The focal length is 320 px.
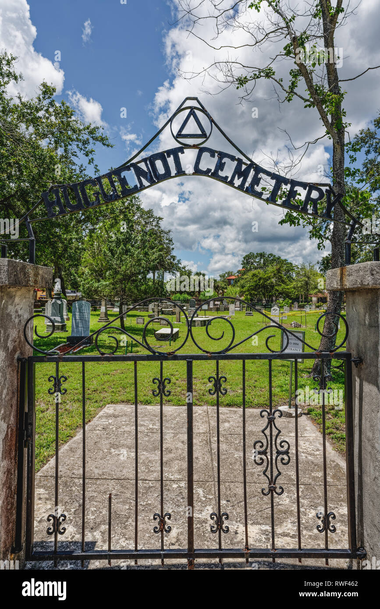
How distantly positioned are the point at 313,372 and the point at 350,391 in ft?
20.6

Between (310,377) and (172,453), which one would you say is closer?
(172,453)

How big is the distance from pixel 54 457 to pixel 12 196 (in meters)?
7.57

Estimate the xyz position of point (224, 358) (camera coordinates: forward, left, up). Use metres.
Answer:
(2.45, -0.27, -0.41)

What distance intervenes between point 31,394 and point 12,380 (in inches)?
6.7

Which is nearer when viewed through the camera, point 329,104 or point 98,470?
point 98,470

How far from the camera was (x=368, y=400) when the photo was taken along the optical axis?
2.20 meters

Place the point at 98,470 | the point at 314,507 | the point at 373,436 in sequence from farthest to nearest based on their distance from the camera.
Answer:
the point at 98,470 → the point at 314,507 → the point at 373,436

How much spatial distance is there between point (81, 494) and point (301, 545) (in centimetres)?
228

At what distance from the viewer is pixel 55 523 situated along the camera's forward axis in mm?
2367

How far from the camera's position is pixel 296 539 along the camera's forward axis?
2.79 metres

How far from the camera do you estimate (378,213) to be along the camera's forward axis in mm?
8516

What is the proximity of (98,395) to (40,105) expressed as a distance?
31.2 ft

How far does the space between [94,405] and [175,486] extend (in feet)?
11.5

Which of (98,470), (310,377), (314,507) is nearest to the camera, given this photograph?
(314,507)

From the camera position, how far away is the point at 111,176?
2.45 m

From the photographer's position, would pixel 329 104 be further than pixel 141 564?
Yes

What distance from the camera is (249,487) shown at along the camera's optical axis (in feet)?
11.7

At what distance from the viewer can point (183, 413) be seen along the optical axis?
614 cm

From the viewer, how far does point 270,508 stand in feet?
10.7

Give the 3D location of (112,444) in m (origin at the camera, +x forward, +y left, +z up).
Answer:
(4.67, 1.14, -2.07)

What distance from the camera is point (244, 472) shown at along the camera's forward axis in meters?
2.40
